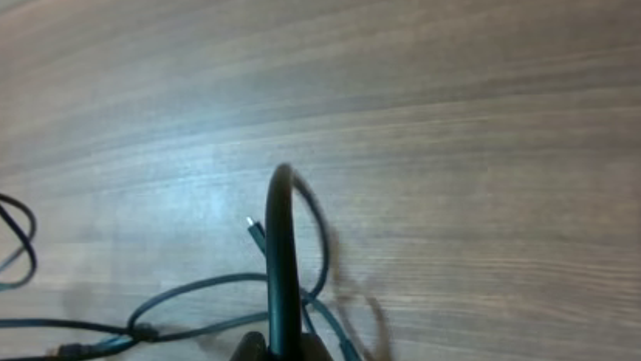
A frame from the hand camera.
Check whether the distance from the camera to the spot at pixel (324, 51) is below 30 cm. -> no
Tell me the distance between the camera and the spot at pixel (302, 3). -> The image puts the spot at pixel (302, 3) at a depth of 45.2 cm.
Tell me if the spot at pixel (610, 84) is beyond 80 cm from the camera. -> no
Please compare the spot at pixel (36, 45) and the spot at pixel (460, 135) and say which is nearer to the camera. -> In the depth comparison of the spot at pixel (36, 45) and the spot at pixel (460, 135), the closer one is the spot at pixel (460, 135).
Calculate the distance from the spot at pixel (324, 51) to the spot at pixel (36, 45). -> distance from the spot at pixel (324, 51) to the spot at pixel (36, 45) is roughly 42.6 cm
How far do you reckon the spot at pixel (302, 3) is from the spot at pixel (610, 84)? -> The direct distance between the spot at pixel (302, 3) and the spot at pixel (610, 84) works out to 25.4 cm.
I want to know how far the spot at pixel (603, 195) is from the camera. -> The distance from the camera to the spot at pixel (603, 195) is 32.3 cm.
distance the spot at pixel (603, 195) and the spot at pixel (460, 135) -> The distance of the spot at pixel (603, 195) from the spot at pixel (460, 135) is about 9.7 cm.
